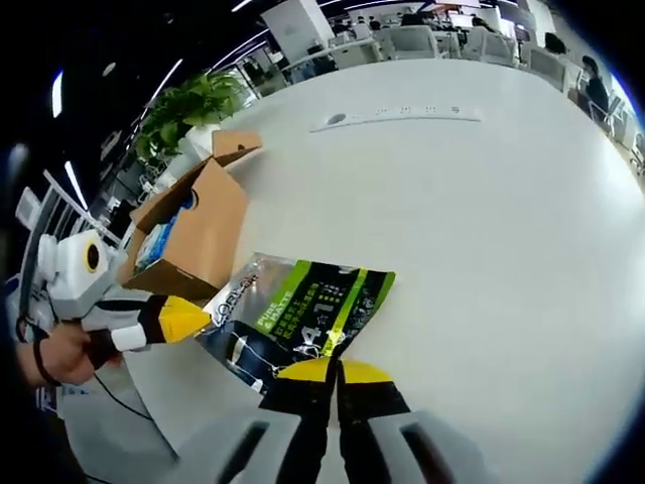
[request] Estimate the distance from the camera to the potted plant @ 191,111.
[reply] 37.1 centimeters.
[request] Please tell me the depth of point 407,266 as seen from the camera.
[reply] 15.7 centimeters.
[request] i need the depth for the power strip @ 398,117
[reply] 26.7 centimeters.
[request] Between point 474,320 and point 393,283, which is at greater depth?
[reply] Point 393,283.
